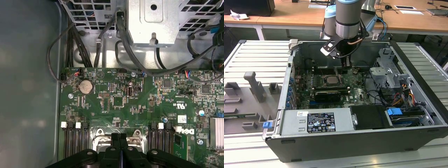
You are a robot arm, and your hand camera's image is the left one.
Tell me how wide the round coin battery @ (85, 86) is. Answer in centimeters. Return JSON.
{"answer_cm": 2.0}
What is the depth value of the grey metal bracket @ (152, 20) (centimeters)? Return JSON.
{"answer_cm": 13.2}
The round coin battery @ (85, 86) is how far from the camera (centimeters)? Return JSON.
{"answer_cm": 20.6}
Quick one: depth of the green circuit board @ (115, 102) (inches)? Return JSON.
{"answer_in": 8.3}
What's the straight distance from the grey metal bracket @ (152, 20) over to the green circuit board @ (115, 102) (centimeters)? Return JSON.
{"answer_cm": 12.1}
